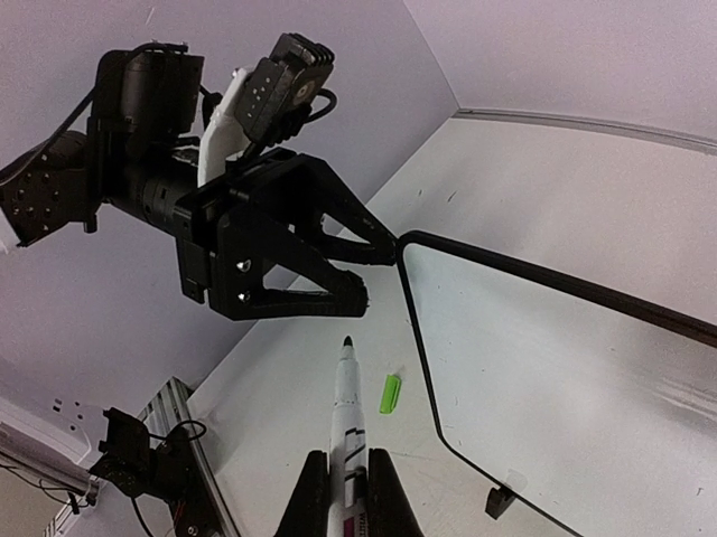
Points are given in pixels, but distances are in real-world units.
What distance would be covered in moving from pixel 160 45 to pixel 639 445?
0.354m

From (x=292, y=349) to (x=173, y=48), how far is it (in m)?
0.413

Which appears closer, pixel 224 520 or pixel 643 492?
pixel 643 492

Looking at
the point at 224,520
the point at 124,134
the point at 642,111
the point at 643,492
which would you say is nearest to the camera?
the point at 643,492

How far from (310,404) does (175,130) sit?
1.126ft

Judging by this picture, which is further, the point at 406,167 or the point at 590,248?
the point at 406,167

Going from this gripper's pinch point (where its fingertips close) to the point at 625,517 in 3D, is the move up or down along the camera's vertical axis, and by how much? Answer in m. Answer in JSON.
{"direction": "down", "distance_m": 0.109}

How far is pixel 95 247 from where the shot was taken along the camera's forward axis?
0.469 m

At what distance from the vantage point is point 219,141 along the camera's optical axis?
0.189m

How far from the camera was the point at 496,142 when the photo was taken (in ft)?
1.863

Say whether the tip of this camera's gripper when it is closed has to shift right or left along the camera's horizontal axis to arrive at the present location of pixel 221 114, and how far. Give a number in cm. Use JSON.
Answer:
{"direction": "left", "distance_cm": 6.7}

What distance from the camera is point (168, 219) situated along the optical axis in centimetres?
21.9

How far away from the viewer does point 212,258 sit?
0.191 meters

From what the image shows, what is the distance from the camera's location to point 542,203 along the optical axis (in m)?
0.438

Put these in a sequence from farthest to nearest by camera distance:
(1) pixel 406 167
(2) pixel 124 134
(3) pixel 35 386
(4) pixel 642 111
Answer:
(1) pixel 406 167 > (4) pixel 642 111 > (3) pixel 35 386 > (2) pixel 124 134

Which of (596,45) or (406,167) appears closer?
(596,45)

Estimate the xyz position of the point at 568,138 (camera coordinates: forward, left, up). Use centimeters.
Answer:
(48.1, -32.0, 19.3)

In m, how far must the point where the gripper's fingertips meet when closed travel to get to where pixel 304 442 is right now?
0.354

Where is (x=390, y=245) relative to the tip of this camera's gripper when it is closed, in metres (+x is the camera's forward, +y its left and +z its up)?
(0.132, -0.021, 0.065)

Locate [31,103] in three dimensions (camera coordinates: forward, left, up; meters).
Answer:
(0.356, 0.422, 0.221)

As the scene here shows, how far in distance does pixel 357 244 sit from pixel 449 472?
0.222 meters

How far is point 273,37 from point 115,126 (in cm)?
39.7

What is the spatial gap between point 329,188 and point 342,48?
46.5 centimetres

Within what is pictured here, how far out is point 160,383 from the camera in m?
0.584

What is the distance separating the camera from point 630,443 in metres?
0.148

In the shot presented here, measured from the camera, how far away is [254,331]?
60.1cm

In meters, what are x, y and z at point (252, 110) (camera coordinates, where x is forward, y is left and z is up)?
(0.172, 0.047, 0.077)
